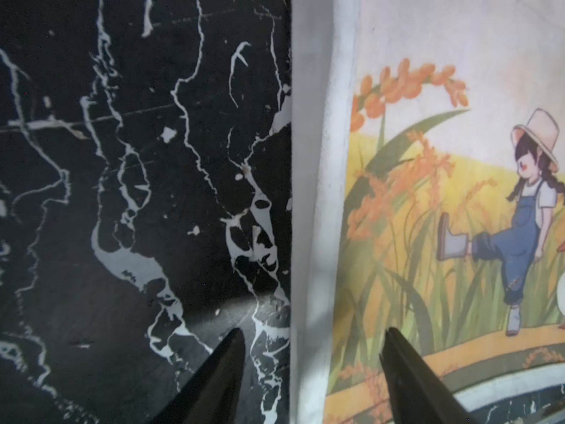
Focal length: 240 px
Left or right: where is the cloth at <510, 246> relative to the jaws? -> Should be right.
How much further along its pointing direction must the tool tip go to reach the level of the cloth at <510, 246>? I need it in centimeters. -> Roughly 5.8 cm.
